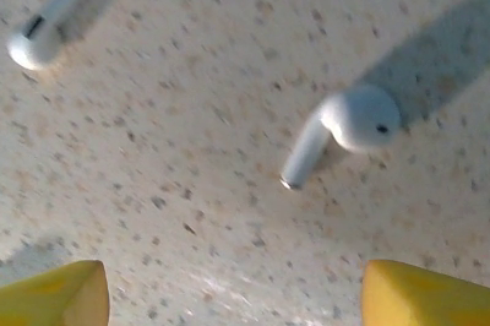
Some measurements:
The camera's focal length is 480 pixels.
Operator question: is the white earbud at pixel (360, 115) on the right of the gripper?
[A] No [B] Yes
[B] Yes
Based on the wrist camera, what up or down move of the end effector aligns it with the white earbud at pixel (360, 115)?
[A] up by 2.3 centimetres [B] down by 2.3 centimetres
[A] up by 2.3 centimetres
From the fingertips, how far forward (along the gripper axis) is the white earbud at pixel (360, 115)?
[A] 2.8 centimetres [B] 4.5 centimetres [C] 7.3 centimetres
[A] 2.8 centimetres
